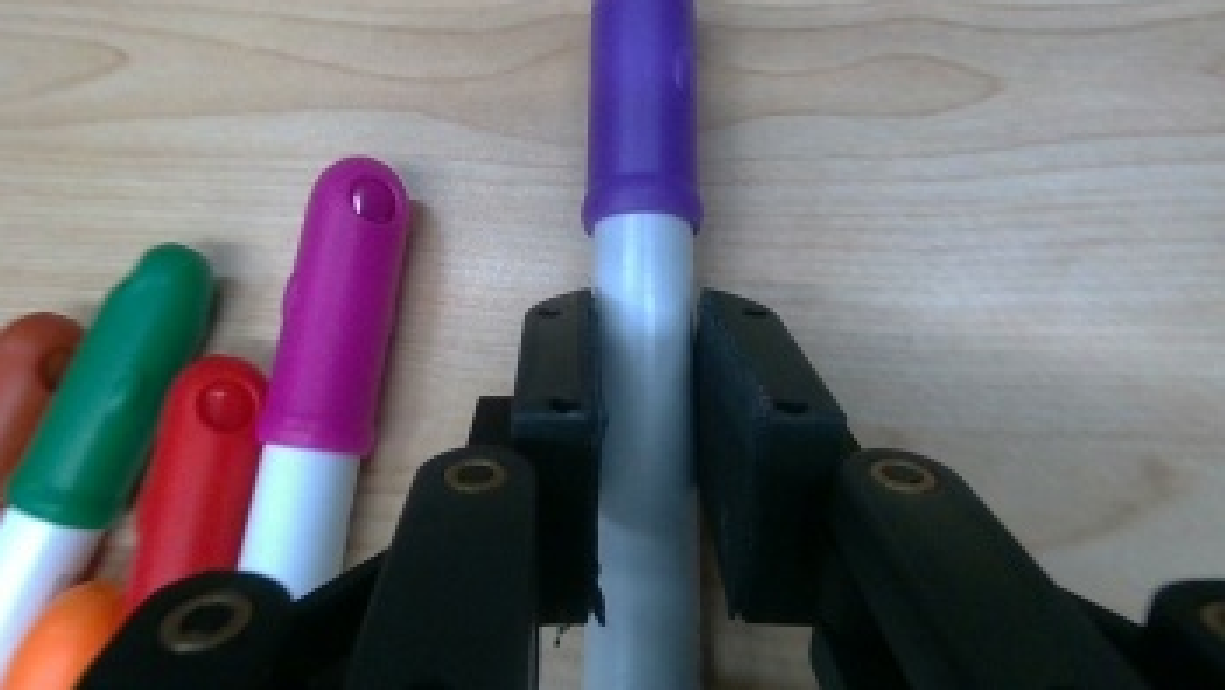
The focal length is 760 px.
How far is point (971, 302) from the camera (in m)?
0.111
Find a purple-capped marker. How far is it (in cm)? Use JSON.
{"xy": [638, 211], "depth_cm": 9.3}
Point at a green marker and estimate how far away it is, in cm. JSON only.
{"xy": [71, 481], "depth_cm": 11.8}
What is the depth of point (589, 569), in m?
0.079
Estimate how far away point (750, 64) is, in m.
0.126
